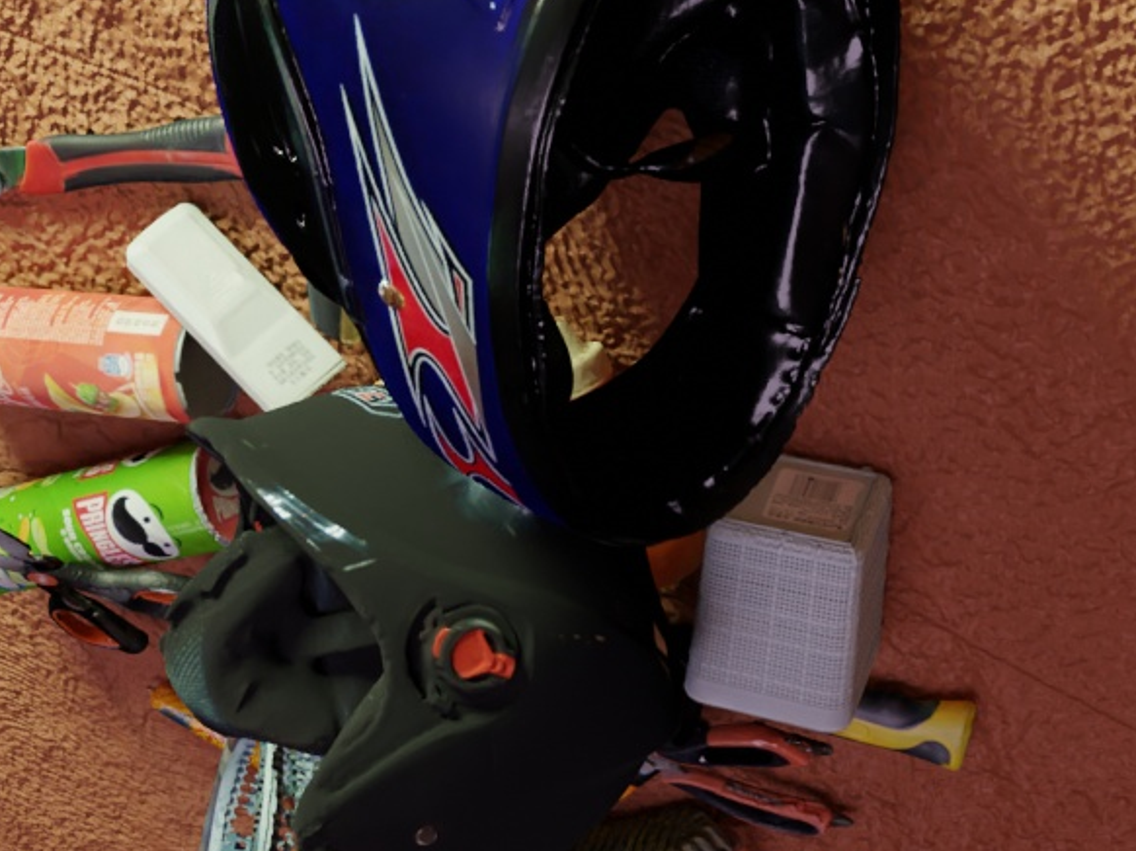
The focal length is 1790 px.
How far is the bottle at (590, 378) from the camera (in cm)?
92.8
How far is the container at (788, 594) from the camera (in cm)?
91.9
